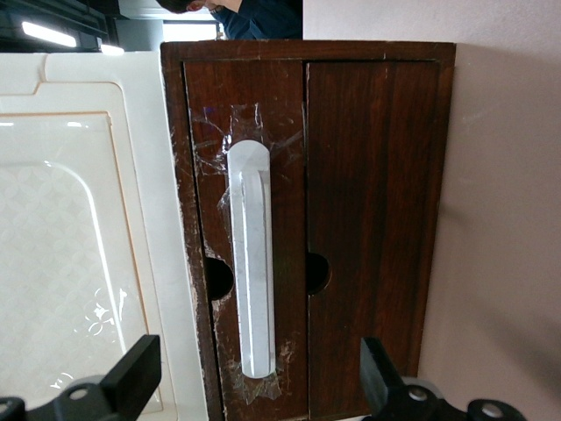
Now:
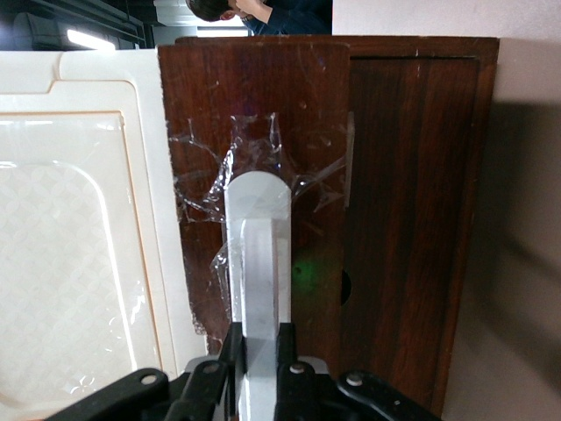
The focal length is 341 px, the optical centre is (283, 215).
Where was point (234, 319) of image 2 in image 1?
moved
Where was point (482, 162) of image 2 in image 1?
[444, 154]
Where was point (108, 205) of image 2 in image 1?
[96, 203]
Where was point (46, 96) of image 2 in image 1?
[32, 97]
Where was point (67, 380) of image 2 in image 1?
[59, 376]
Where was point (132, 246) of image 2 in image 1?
[122, 242]
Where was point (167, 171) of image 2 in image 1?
[155, 168]
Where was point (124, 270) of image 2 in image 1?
[114, 265]
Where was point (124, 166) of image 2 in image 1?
[112, 164]
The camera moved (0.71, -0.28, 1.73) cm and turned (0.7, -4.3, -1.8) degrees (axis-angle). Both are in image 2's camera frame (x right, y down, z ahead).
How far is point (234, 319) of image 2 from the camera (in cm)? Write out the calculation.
In image 1: it moved, so can't triangulate
Depth by eye ≈ 16.9 cm
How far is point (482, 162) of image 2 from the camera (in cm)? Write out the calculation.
In image 1: (444, 154)
Lens distortion: small
Corrected for the turn = (444, 154) rotated by (-0.7, 4.3, 1.8) degrees = (478, 162)
Parallax in x = 478 - 482 = -4 px, too small to triangulate
Depth by eye ≈ 24.3 cm
